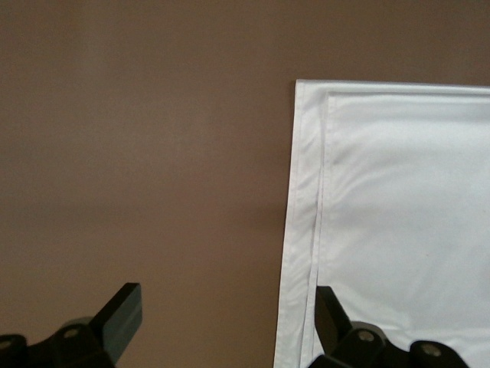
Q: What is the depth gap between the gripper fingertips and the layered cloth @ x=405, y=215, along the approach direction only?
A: Roughly 10.6 inches.
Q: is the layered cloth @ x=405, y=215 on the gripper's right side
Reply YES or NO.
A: YES
